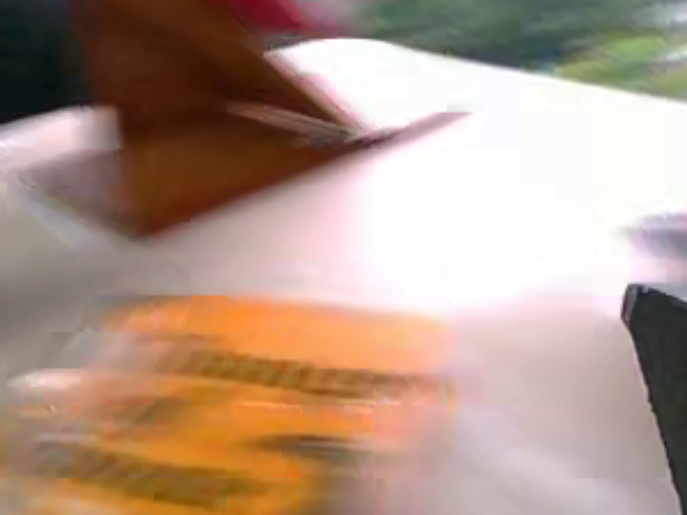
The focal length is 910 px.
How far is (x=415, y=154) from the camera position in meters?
0.558

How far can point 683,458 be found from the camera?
0.096 metres

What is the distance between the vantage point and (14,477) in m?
0.267

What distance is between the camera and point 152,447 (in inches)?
10.70

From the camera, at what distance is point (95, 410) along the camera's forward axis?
0.964 feet

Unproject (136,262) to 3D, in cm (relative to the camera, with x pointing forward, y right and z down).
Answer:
(45.4, -10.7, 0.3)

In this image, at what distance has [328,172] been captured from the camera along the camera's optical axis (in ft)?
1.793

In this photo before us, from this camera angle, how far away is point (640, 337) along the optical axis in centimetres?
10.5

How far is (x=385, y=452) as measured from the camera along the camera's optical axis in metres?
0.268

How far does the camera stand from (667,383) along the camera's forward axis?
0.099 meters

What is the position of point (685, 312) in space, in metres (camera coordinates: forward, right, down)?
(0.096, 0.035, 0.006)
